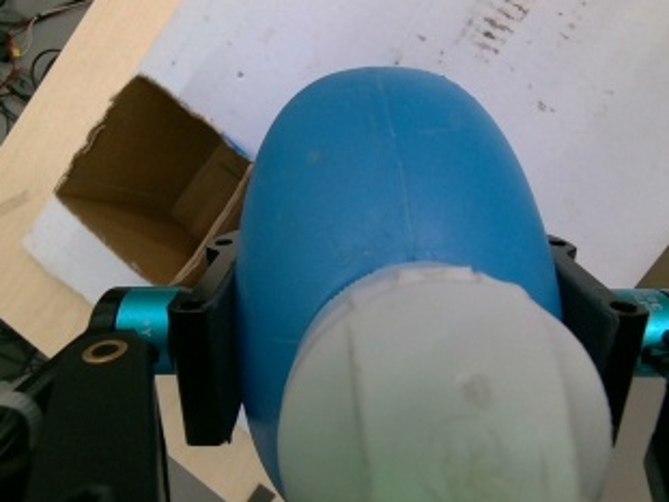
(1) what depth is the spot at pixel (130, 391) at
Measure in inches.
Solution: Depth: 2.5 in.
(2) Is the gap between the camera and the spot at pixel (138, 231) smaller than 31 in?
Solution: Yes
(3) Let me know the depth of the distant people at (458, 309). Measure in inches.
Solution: No distant people in view, so I can't say.
